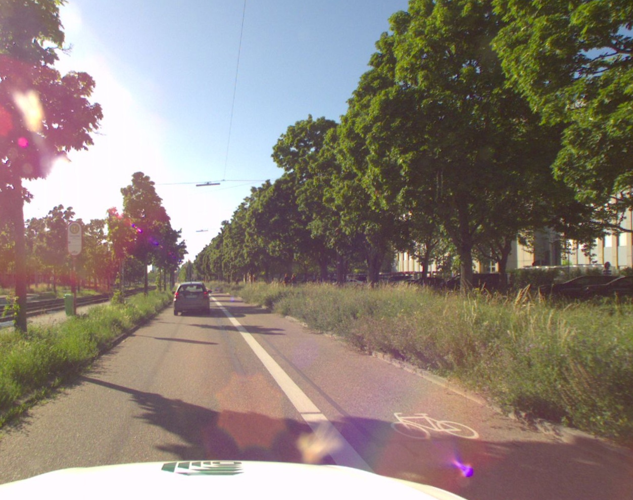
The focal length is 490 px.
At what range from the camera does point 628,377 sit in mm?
5260

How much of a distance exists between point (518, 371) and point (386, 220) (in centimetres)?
2495

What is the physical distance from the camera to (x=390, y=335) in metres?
8.90

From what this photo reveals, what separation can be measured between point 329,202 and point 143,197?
12672mm

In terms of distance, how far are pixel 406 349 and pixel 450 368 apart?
2.80 ft

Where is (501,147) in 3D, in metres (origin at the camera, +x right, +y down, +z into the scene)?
(5.80, -3.33, 18.56)

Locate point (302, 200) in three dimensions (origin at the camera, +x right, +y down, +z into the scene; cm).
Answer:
(-126, -334, 3447)

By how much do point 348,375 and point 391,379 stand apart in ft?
2.12

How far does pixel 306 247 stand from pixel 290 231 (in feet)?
20.1

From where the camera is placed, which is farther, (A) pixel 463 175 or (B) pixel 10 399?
(A) pixel 463 175

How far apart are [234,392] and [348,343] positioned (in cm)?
454

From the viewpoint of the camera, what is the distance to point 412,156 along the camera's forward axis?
59.4 feet

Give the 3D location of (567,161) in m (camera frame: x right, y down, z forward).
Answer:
(6.08, -2.18, 14.62)

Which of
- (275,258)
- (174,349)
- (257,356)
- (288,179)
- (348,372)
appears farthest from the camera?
(275,258)

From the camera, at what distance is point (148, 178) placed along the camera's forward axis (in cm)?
3028

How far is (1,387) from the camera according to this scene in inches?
197

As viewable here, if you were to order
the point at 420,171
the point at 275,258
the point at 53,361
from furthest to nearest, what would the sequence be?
the point at 275,258 > the point at 420,171 > the point at 53,361

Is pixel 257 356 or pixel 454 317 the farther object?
pixel 257 356

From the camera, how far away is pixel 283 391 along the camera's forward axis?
6.62 m

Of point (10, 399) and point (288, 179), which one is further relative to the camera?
point (288, 179)

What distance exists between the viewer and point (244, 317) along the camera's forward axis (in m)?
19.6

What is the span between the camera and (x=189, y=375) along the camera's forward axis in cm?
758

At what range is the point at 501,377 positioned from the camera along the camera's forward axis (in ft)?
19.4
